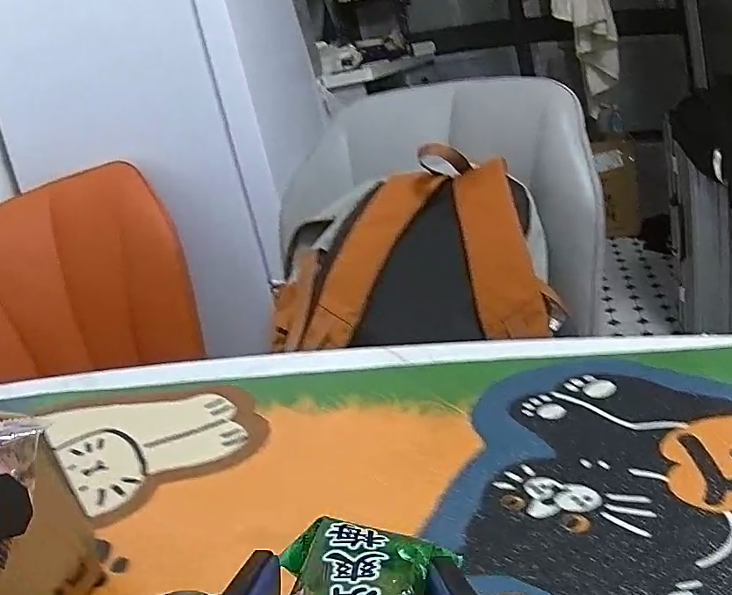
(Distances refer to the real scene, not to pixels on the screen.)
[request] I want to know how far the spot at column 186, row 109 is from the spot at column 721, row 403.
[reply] Approx. 98.5 centimetres.
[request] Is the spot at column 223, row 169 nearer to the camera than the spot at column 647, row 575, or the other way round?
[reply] The spot at column 647, row 575.
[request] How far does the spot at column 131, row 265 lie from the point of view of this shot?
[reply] Approx. 107.5 centimetres.
